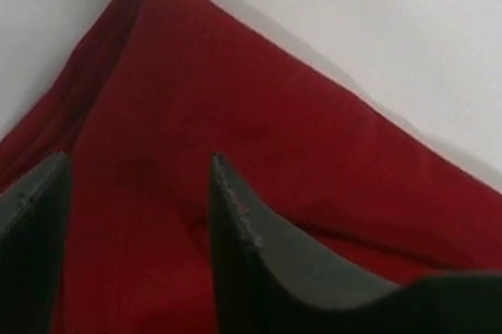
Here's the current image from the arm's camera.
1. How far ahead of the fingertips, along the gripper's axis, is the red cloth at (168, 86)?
4.3cm
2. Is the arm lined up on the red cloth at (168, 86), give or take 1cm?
no
